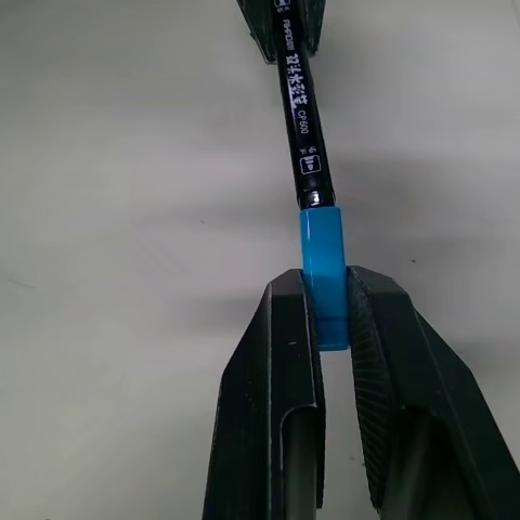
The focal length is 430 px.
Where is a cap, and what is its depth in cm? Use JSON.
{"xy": [322, 261], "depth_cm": 9.8}
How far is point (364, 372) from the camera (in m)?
0.078
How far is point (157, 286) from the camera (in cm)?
16.5
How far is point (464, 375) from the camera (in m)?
0.066
